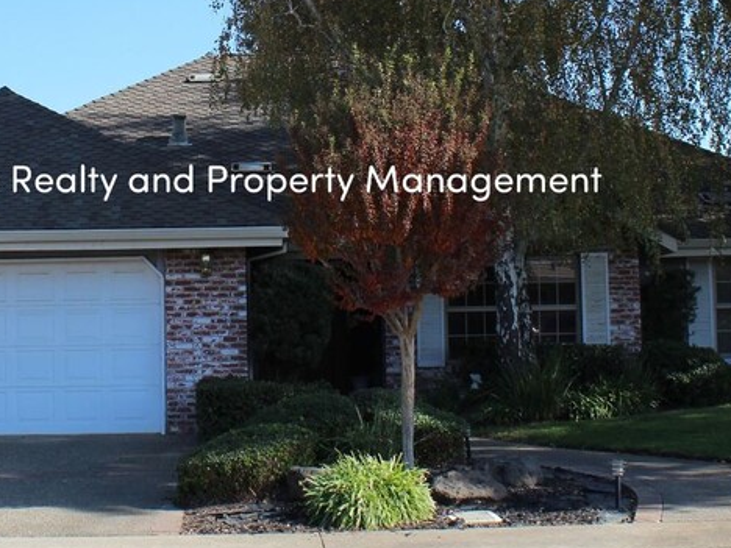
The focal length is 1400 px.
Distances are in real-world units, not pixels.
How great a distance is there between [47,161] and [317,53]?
4.10m

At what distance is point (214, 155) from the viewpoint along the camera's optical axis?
2267 centimetres

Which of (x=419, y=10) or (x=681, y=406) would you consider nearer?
(x=419, y=10)

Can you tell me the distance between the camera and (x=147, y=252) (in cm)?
1759

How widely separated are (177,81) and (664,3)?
39.9ft

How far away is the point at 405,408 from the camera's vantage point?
42.3 feet

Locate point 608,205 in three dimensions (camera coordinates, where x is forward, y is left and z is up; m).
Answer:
(18.38, -3.11, 0.90)

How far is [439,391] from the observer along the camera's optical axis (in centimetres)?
2056

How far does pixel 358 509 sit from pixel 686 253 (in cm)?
1281

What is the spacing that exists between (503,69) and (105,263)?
5.61 metres

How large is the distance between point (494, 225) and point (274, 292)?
22.2 feet

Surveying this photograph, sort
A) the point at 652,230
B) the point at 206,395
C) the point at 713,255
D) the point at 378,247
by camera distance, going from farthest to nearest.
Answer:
the point at 713,255 > the point at 652,230 > the point at 206,395 > the point at 378,247

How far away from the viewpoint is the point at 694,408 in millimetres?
20527

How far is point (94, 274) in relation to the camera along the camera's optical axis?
17.6 meters

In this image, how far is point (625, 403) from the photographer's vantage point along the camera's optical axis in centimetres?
2000

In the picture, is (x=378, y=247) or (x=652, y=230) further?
(x=652, y=230)

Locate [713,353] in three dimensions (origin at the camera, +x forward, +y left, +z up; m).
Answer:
(21.60, -5.16, -1.17)

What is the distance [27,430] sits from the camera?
57.5 ft

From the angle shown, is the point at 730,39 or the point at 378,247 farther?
the point at 730,39

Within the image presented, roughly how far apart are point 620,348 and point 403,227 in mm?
9663

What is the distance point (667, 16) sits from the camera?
58.3 feet

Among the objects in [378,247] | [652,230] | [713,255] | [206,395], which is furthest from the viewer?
[713,255]

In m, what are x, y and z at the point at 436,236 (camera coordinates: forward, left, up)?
(12.28, -0.61, 0.33)
